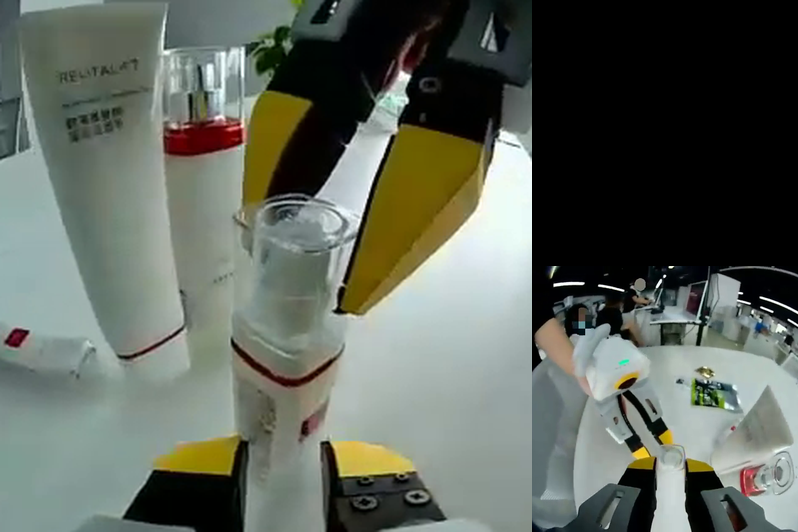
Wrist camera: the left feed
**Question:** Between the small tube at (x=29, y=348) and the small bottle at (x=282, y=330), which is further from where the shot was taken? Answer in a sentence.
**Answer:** Between the small bottle at (x=282, y=330) and the small tube at (x=29, y=348), the one lying at greater depth is the small tube.

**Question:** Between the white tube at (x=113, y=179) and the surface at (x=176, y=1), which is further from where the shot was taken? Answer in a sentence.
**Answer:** Between the surface at (x=176, y=1) and the white tube at (x=113, y=179), the one lying at greater depth is the surface at (x=176, y=1).

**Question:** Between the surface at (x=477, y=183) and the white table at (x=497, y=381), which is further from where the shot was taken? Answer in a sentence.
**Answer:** Between the white table at (x=497, y=381) and the surface at (x=477, y=183), the one lying at greater depth is the white table at (x=497, y=381).

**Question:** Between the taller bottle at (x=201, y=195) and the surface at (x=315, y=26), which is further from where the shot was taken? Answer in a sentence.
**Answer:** Between the surface at (x=315, y=26) and the taller bottle at (x=201, y=195), the one lying at greater depth is the taller bottle at (x=201, y=195).

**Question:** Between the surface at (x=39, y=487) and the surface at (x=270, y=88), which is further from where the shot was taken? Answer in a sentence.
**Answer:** Between the surface at (x=270, y=88) and the surface at (x=39, y=487), the one lying at greater depth is the surface at (x=39, y=487).

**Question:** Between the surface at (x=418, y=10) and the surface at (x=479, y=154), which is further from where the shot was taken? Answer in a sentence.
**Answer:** Between the surface at (x=479, y=154) and the surface at (x=418, y=10), the one lying at greater depth is the surface at (x=418, y=10).

